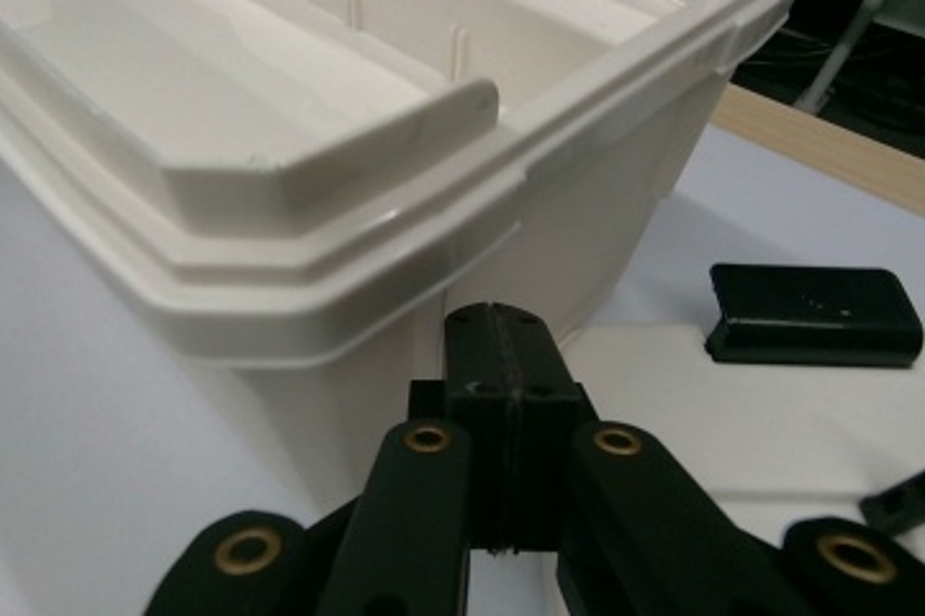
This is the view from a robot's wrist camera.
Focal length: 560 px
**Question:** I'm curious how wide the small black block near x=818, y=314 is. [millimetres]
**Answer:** around 34 mm

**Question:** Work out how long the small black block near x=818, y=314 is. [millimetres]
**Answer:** around 65 mm

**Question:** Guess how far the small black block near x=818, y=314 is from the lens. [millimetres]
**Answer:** around 183 mm

